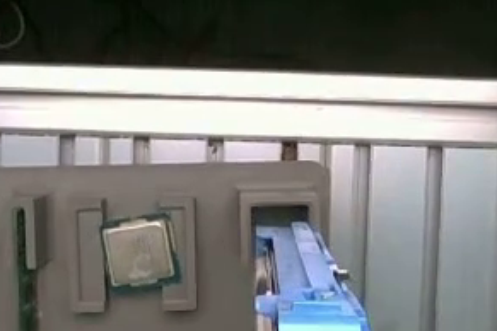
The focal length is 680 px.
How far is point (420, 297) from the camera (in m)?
0.37
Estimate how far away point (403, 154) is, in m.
0.37
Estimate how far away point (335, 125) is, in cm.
36.6
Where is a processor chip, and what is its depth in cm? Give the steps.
Position in the image: (140, 258)
Edges: (106, 257), (172, 247)
Span in the image = √((172 - 106)² + (257 - 247)²) = 67 px
True span ≈ 3.4 cm
Distance from the camera = focal length · true span / span in the image = 680 · 3.4 / 67 = 34.5 cm
